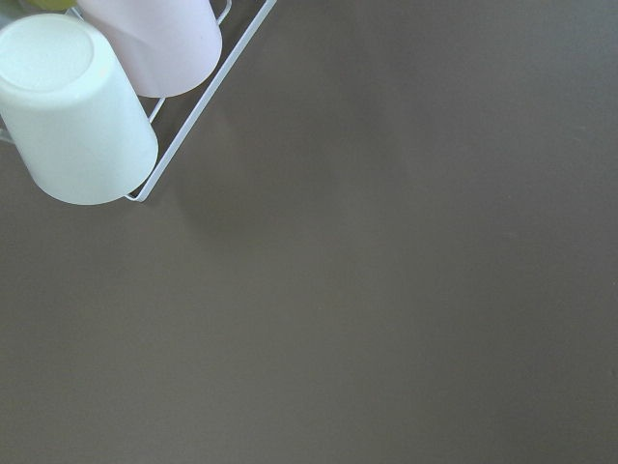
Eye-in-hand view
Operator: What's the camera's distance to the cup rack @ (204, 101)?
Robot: Roughly 14 inches
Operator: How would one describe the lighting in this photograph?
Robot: The lighting is soft and somewhat dim, with only faint shadows on the surface.
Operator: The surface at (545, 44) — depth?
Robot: Roughly 14 inches
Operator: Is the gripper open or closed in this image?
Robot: The gripper is not visible
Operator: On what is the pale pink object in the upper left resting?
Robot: On a white wire rack
